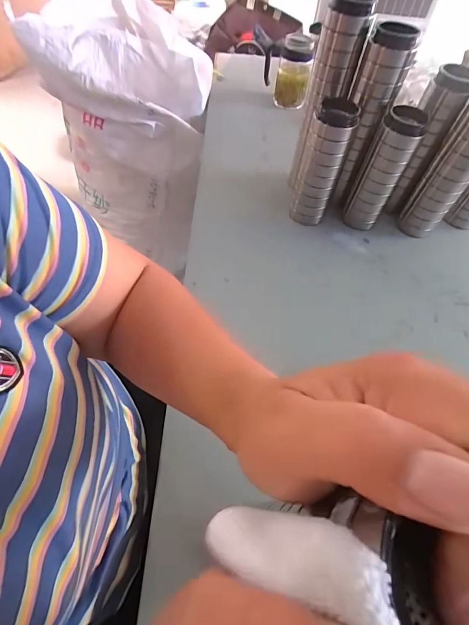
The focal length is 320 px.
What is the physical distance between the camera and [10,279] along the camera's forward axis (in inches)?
7.74

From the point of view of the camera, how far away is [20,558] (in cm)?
19.7

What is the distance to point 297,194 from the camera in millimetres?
572

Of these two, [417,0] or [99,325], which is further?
[417,0]

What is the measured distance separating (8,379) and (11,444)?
4.0cm

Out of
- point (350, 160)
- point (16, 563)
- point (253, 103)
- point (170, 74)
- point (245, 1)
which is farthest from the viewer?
point (245, 1)

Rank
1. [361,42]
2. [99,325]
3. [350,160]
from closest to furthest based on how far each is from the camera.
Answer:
[99,325], [361,42], [350,160]

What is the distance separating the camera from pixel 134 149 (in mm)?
822

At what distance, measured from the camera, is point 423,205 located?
55.9cm

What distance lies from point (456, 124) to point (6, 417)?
64.4 centimetres

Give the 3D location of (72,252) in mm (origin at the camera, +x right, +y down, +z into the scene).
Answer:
(-118, -43, 235)

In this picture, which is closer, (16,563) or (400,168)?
(16,563)

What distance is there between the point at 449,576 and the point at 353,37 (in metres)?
0.582

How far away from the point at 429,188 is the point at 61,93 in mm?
793

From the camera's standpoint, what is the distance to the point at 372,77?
461 mm

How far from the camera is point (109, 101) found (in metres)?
0.727

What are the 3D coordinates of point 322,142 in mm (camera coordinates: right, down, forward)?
(132, -256, 486)

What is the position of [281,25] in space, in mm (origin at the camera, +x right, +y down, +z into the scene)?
(168, -1023, 1152)

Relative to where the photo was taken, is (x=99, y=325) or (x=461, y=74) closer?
(x=99, y=325)

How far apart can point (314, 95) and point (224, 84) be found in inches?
21.20

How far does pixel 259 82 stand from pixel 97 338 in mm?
905

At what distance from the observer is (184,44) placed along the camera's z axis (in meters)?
1.081

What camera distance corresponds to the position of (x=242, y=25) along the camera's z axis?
1185 millimetres
